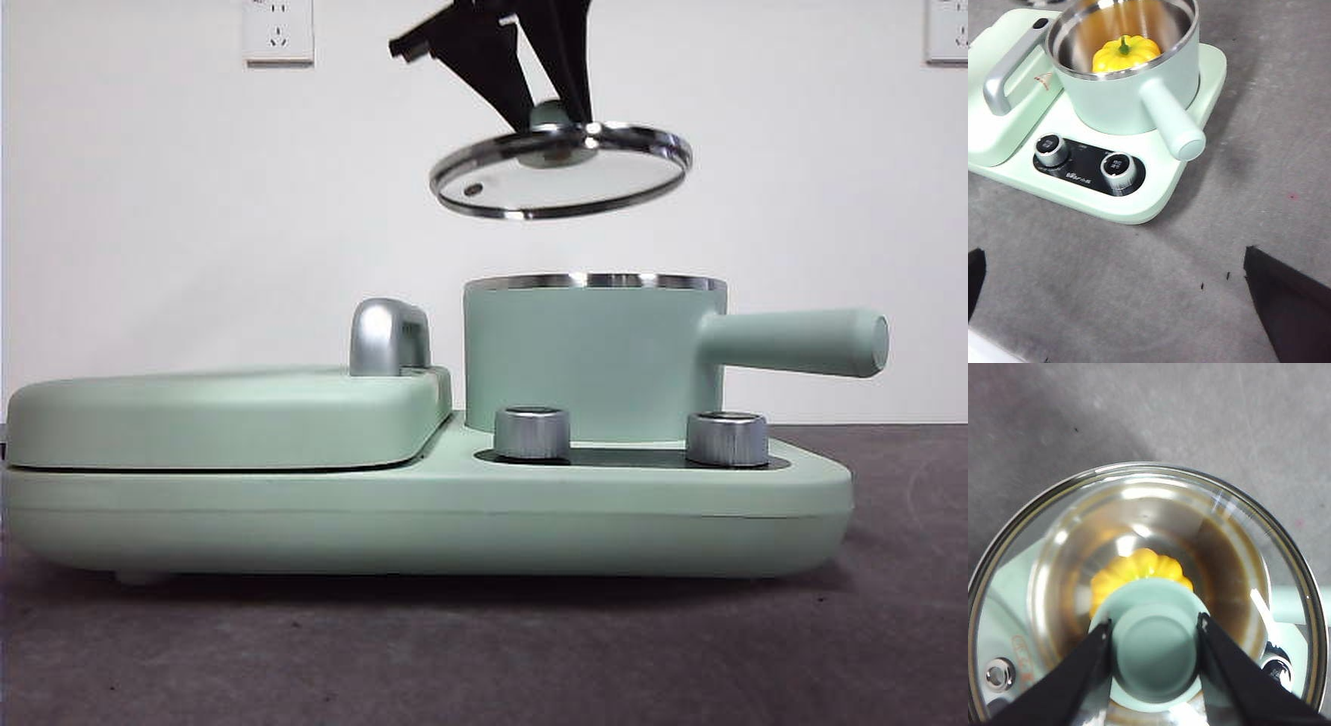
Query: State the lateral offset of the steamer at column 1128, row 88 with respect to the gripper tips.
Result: right: 1.3 centimeters
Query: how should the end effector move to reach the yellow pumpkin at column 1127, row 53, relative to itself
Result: right: 1.4 centimeters, then up: 5.7 centimeters, then forward: 30.2 centimeters
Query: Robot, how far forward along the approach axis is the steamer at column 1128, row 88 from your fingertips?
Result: 23.2 centimeters
